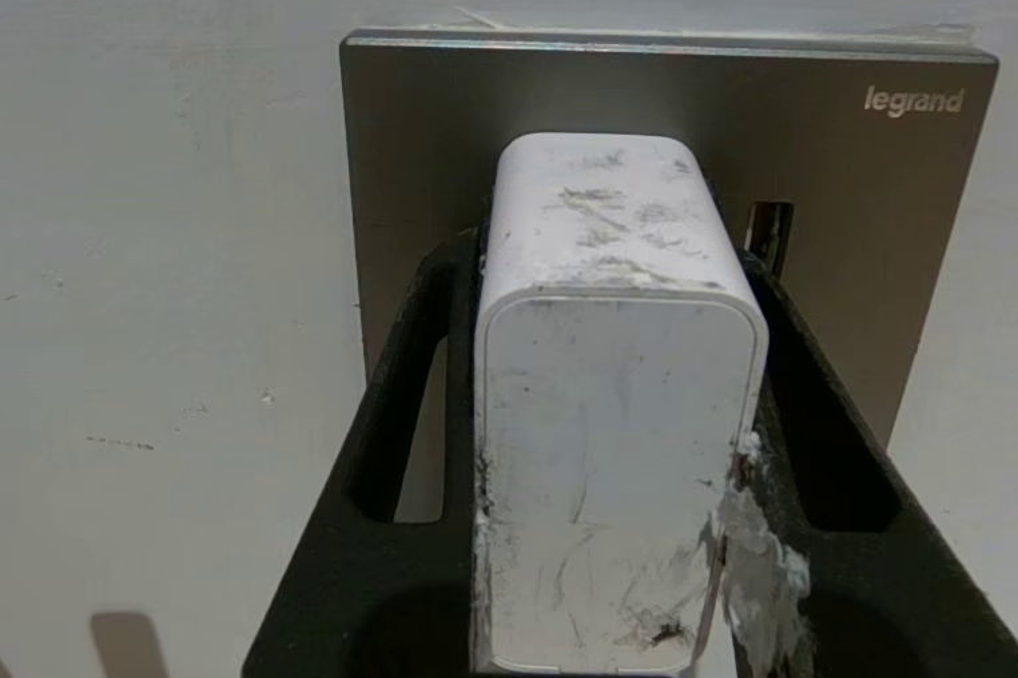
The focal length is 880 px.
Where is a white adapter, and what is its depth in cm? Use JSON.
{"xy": [616, 438], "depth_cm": 9.7}
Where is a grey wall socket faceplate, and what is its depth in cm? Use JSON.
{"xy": [887, 212], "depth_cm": 12.9}
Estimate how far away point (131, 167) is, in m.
0.14
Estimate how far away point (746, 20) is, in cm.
12.5
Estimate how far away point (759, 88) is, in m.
0.12
